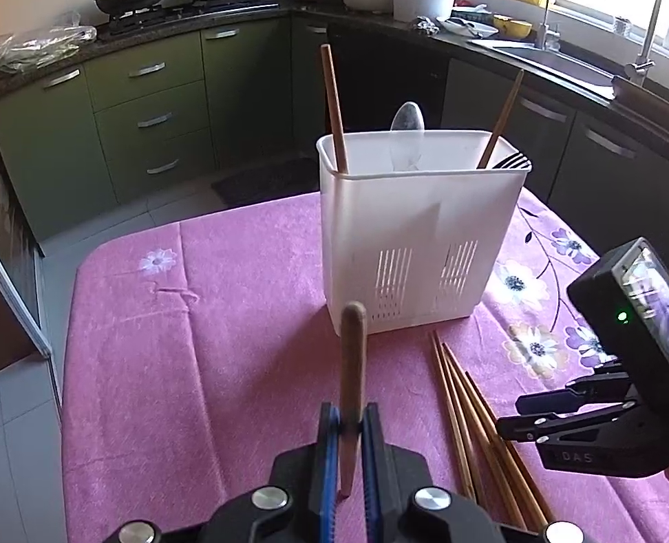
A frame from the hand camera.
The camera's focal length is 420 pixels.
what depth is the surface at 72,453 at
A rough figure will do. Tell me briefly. It's roughly 26 centimetres from the lens.
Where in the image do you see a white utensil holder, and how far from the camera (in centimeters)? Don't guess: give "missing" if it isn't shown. 421,234, 29 centimetres
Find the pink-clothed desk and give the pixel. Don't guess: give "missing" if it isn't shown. 187,344
